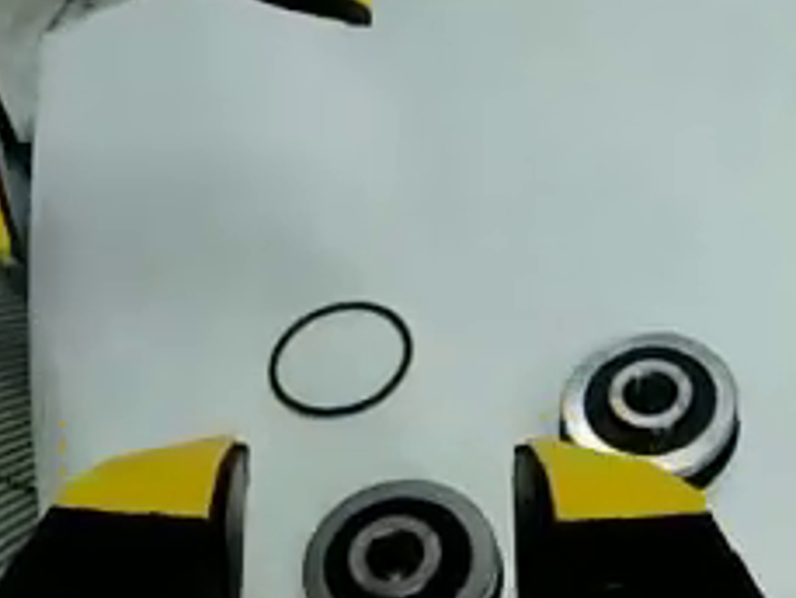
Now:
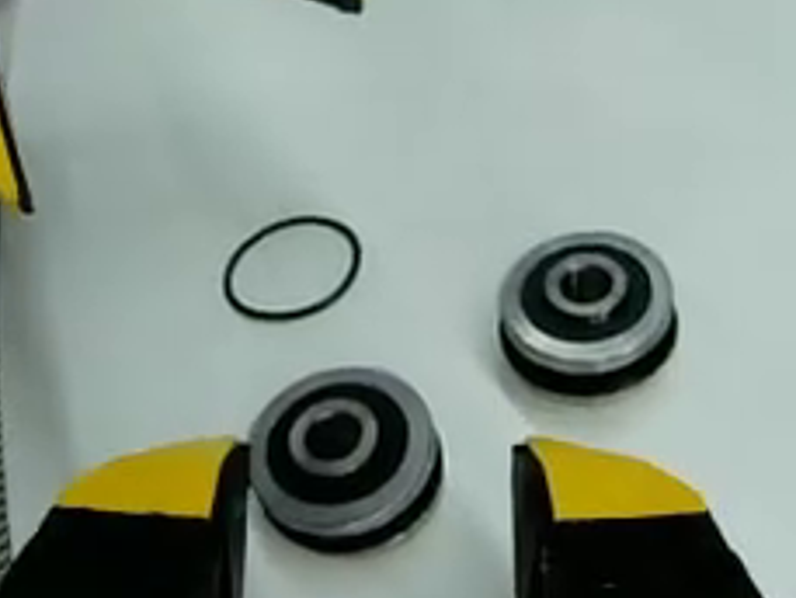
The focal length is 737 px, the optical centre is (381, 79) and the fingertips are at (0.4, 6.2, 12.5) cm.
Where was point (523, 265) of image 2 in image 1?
[585, 369]
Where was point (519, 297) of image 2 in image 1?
[582, 402]
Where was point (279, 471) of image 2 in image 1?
[338, 586]
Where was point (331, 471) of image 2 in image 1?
[392, 592]
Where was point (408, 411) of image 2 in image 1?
[468, 525]
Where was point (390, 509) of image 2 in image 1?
out of view
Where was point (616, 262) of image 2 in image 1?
[681, 368]
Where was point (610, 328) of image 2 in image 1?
[674, 440]
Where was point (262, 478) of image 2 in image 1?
[319, 589]
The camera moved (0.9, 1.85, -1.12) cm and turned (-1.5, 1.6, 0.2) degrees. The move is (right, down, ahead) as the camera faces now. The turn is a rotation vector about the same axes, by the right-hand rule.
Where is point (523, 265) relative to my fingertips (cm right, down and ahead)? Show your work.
Same point in image 1: (585, 369)
Lens distortion: too large to triangulate
Depth ≈ 17.5 cm
Right of the camera ≈ 3.5 cm
Down from the camera ≈ 4.6 cm
From the fingertips = (right, down, depth) - fingertips = (3.5, 4.6, 17.5) - (0.4, 6.2, 12.5) = (3.1, -1.6, 5.0) cm
Between the fingers? no
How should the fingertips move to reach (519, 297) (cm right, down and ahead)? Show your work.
Same point in image 1: (582, 402)
Lens distortion: too large to triangulate
Depth ≈ 16.7 cm
Right of the camera ≈ 3.3 cm
Down from the camera ≈ 5.2 cm
From the fingertips = (right, down, depth) - fingertips = (3.3, 5.2, 16.7) - (0.4, 6.2, 12.5) = (2.9, -1.0, 4.2) cm
Between the fingers? no
